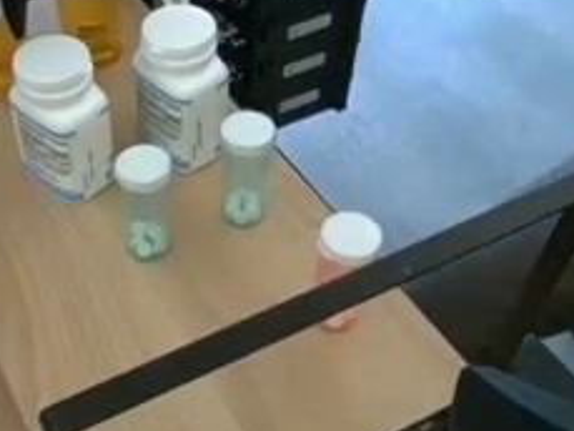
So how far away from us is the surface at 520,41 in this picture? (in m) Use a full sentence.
The surface at 520,41 appears at a camera distance of 2.012 m.

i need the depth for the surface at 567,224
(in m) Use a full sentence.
Relative to the camera, the surface at 567,224 sits at a depth of 0.306 m.

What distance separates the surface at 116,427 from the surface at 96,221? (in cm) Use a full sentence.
Measured in 3D, the distance from the surface at 116,427 to the surface at 96,221 is 12.7 cm.

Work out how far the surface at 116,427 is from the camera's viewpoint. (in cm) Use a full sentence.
The surface at 116,427 lies at roughly 35.6 cm from the camera.

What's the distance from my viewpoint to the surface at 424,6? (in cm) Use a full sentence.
Measured from the camera, the surface at 424,6 is 208.8 cm away.

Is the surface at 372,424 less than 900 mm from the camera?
Yes

